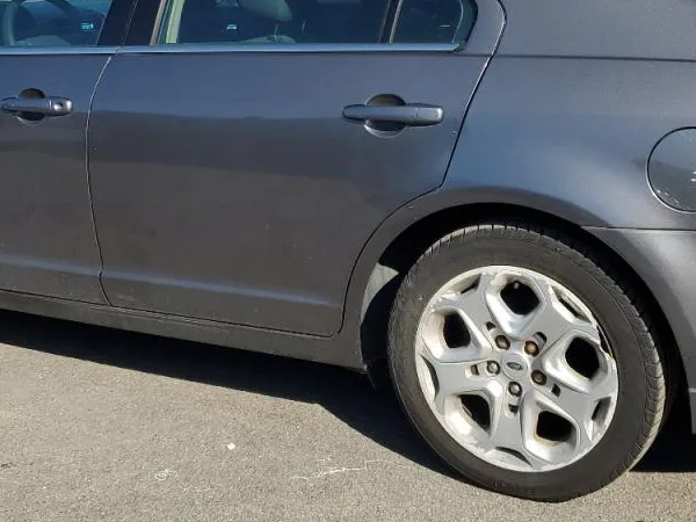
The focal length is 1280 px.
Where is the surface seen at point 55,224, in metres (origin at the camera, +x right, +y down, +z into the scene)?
(-0.94, -0.12, 4.10)

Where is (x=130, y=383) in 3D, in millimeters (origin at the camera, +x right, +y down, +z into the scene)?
(-748, 419, 4444)

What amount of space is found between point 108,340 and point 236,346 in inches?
42.3

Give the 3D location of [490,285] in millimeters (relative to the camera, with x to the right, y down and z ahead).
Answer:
(378, 65, 3404)

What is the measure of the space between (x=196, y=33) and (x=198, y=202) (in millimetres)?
533

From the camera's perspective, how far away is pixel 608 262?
326 centimetres

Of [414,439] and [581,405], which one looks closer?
[581,405]

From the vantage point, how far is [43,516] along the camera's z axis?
11.7ft

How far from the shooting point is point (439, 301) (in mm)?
3487

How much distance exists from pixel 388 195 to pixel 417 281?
25 centimetres

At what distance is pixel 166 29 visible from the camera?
12.8 ft

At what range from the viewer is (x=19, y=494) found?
12.1 feet

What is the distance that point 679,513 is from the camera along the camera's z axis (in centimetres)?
344

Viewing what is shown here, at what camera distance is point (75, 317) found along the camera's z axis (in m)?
4.23

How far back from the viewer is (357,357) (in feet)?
12.3

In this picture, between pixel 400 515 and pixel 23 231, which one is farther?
pixel 23 231

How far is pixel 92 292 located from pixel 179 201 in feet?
1.71

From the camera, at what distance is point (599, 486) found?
3.42m

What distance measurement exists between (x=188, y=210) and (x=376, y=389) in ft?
2.88

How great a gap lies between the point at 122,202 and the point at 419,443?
117 centimetres
